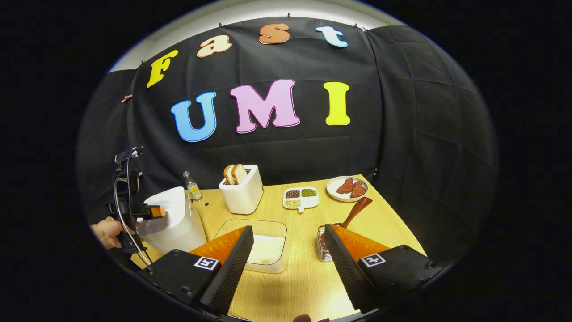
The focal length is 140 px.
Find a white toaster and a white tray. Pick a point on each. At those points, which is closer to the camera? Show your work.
White toaster: at (243, 195), depth: about 52.1 cm
White tray: at (300, 198), depth: about 61.4 cm
Comparison: 52.1 < 61.4
Closer to the camera: white toaster
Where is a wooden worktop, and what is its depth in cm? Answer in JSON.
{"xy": [308, 268], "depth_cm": 28.6}
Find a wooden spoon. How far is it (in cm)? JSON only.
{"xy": [355, 210], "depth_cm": 30.1}
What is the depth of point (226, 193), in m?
0.514
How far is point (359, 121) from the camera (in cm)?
78.8
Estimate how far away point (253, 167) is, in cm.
66.7
